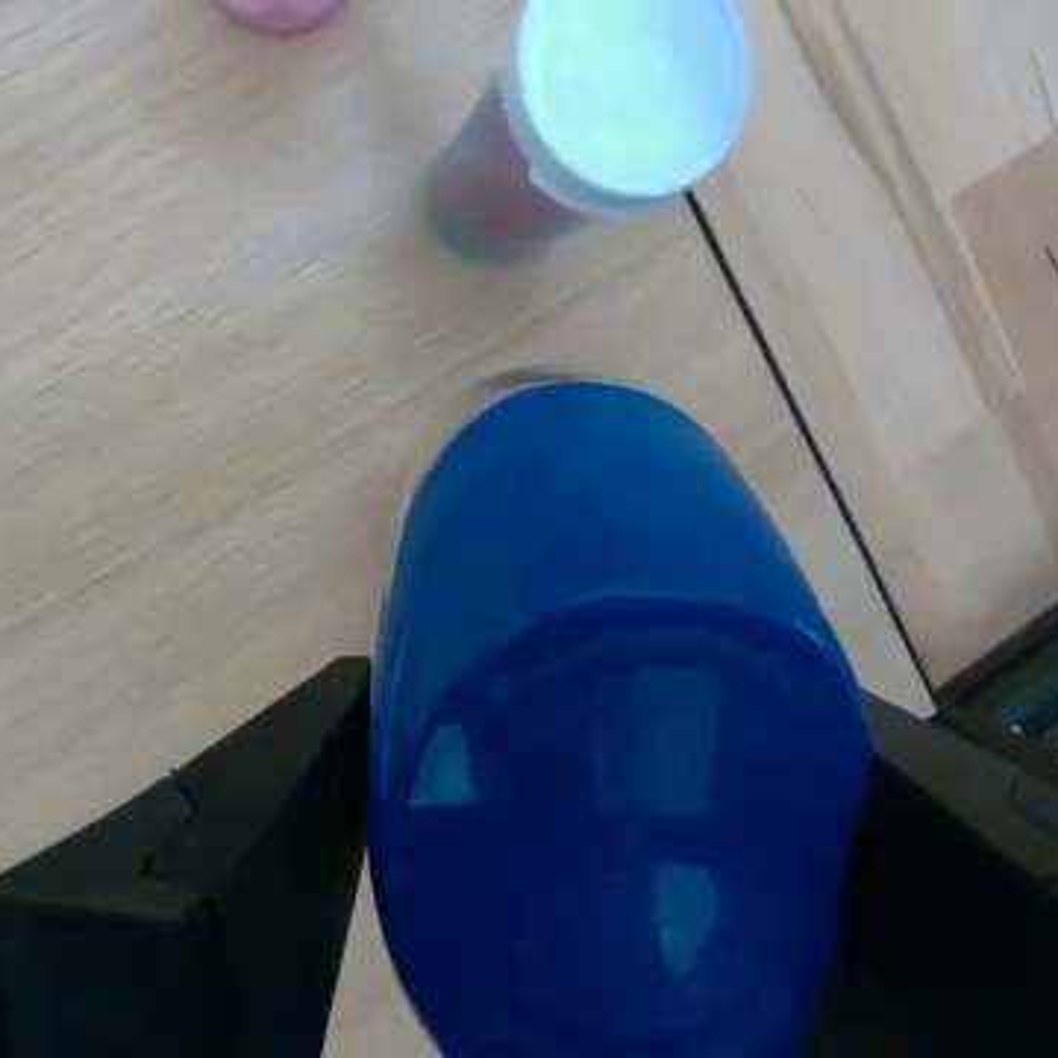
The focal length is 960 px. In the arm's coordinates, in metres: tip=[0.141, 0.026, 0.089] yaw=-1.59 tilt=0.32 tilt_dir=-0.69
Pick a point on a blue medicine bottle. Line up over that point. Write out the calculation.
Blue medicine bottle: pixel (612, 692)
Going straight down, the gripper lands at: (569, 696)
Gap right in the image ≈ -0.008 m, ignoring height (the point only appears right of the landing spot because of the viewpoint)
Gap up in the image ≈ 0.011 m
Image right, in the arm's axes = (cos(yaw), sin(yaw)) = (cos(-1.59), sin(-1.59)) = (-0.019, -1.000)
Image up, in the arm's axes = (-sin(yaw), cos(yaw)) = (1.000, -0.019)
Move = gap right × image right + gap up × image up = -0.008 × (-0.019, -1.000) + 0.011 × (1.000, -0.019) = (0.011, 0.008) m
New position = tip + move = (0.141, 0.026) + (0.011, 0.008) = (0.152, 0.034) m
Length of the move = √(0.011² + 0.008²) = 0.014 m
Lined up before moving (within 0.02 m)? 0.014 < 0.02, so yes
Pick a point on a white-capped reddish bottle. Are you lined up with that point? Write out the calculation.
White-capped reddish bottle: pixel (603, 104)
Going straight down, the gripper lands at: (569, 696)
Gap right in the image ≈ 0.002 m
Gap up in the image ≈ 0.063 m
Image right, in the arm's axes = (cos(yaw), sin(yaw)) = (cos(-1.59), sin(-1.59)) = (-0.019, -1.000)
Image up, in the arm's axes = (-sin(yaw), cos(yaw)) = (1.000, -0.019)
Move = gap right × image right + gap up × image up = 0.002 × (-0.019, -1.000) + 0.063 × (1.000, -0.019) = (0.063, -0.003) m
New position = tip + move = (0.141, 0.026) + (0.063, -0.003) = (0.204, 0.023) m
Length of the move = √(0.063² + (-0.003)²) = 0.063 m
Lined up (within 0.02 m)? 0.063 ≥ 0.02, so no
